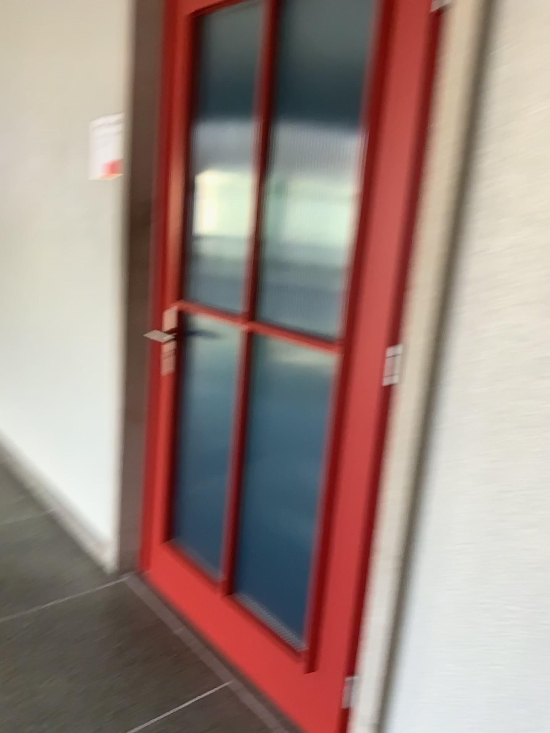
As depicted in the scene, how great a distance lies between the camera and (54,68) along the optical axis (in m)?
2.59

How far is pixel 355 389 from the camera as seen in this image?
1480mm

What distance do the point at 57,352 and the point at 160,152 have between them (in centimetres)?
117

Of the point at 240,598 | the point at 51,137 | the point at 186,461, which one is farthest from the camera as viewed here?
the point at 51,137

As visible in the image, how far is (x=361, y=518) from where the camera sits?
1.52 m

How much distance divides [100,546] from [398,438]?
1.69 meters

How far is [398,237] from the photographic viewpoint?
1359mm

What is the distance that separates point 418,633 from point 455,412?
1.65 feet

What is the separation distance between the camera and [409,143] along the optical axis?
4.34 ft

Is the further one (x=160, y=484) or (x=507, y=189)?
(x=160, y=484)

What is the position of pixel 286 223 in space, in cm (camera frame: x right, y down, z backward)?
(3, -39, -169)

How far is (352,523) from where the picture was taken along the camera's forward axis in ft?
5.03

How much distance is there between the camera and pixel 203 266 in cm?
228

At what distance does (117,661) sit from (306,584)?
0.71 meters

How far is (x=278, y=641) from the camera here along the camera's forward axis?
1802 mm

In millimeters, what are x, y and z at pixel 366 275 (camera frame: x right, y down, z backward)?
(211, -209, -1431)

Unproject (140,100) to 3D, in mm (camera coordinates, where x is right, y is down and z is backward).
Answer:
(-457, -889, -2061)

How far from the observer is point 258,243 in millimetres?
1716

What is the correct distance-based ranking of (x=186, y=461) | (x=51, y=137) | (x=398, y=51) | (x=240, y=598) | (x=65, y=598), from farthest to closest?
(x=51, y=137)
(x=186, y=461)
(x=65, y=598)
(x=240, y=598)
(x=398, y=51)

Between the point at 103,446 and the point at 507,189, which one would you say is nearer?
the point at 507,189

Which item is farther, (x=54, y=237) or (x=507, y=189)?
(x=54, y=237)

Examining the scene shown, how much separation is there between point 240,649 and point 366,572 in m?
0.68

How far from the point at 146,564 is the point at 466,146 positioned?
1.93 m
